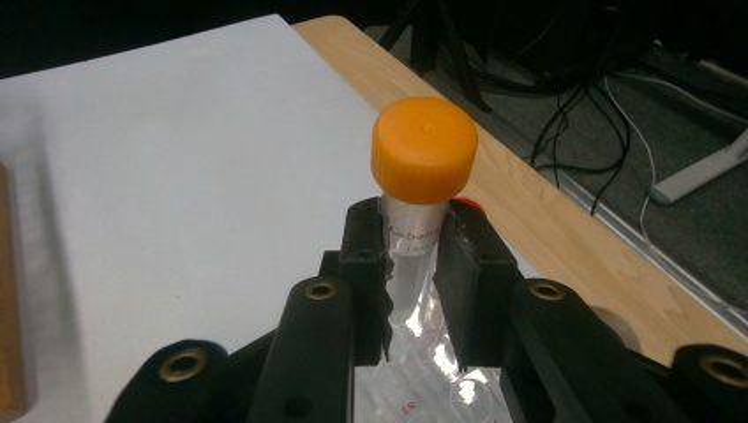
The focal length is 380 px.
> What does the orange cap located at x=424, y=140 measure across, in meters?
0.017m.
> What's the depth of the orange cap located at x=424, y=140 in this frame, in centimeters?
6.2cm.
